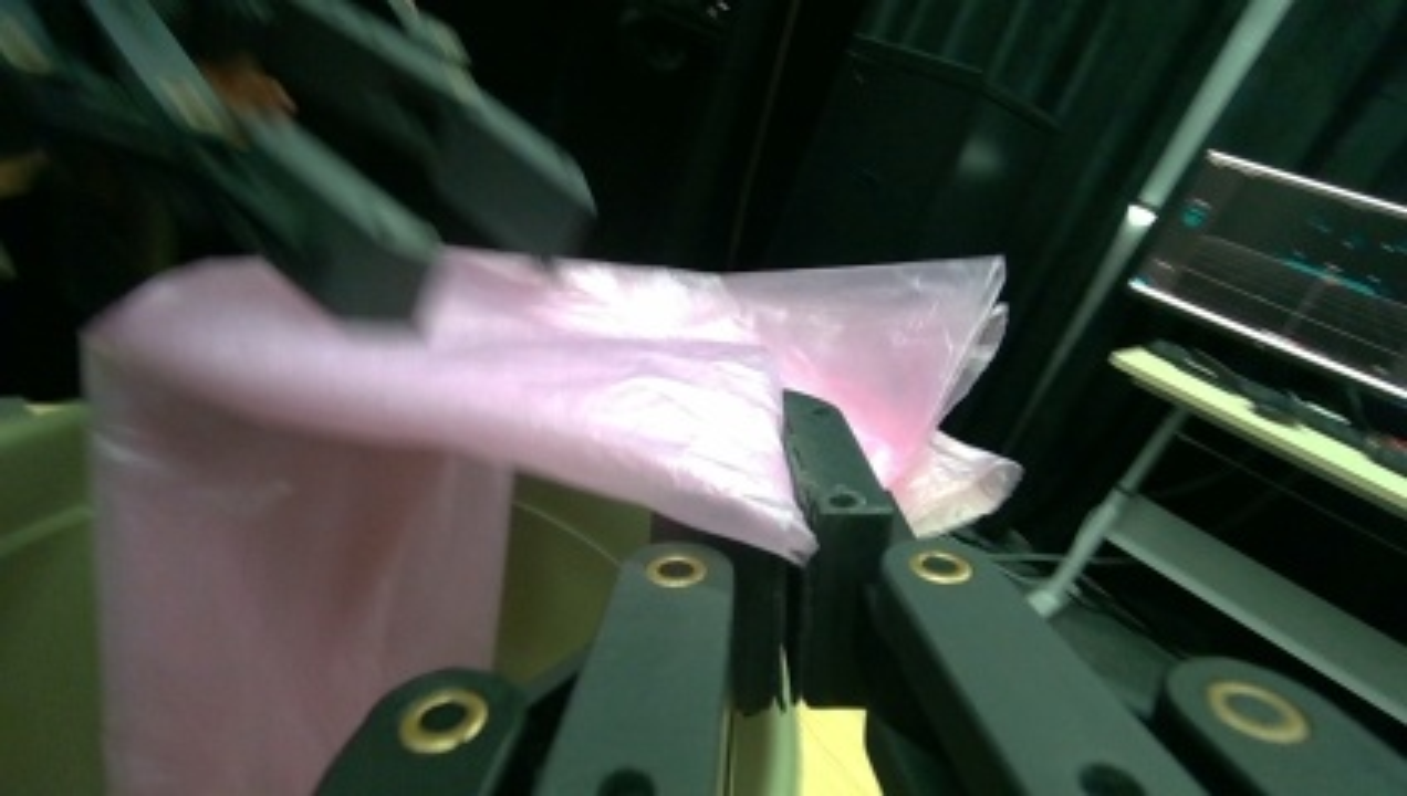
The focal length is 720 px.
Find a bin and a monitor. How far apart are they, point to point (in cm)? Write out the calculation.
Bin: at (38, 512), depth ≈ 18.9 cm
Monitor: at (1295, 233), depth ≈ 153.3 cm
Difference in the image plane ≈ 149.6 cm
Depth difference = 153.3 − 18.9 = 134.4 cm
Distance = √(difference in the image plane² + depth difference²) = √(149.6² + 134.4²) = 201.1 cm
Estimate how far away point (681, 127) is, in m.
1.566
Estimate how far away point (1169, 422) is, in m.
1.704
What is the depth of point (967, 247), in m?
1.845
